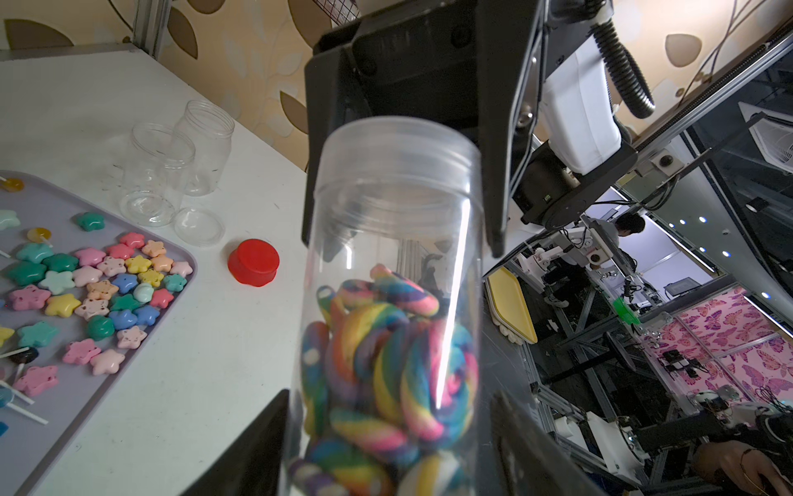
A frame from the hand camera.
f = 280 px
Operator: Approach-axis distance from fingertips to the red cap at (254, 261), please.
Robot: about 12.1 inches
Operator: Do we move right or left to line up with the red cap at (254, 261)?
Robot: left
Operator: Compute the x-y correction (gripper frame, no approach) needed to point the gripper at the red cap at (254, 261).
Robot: left by 8.5 inches and down by 4.8 inches
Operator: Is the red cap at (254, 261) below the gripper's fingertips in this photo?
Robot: no
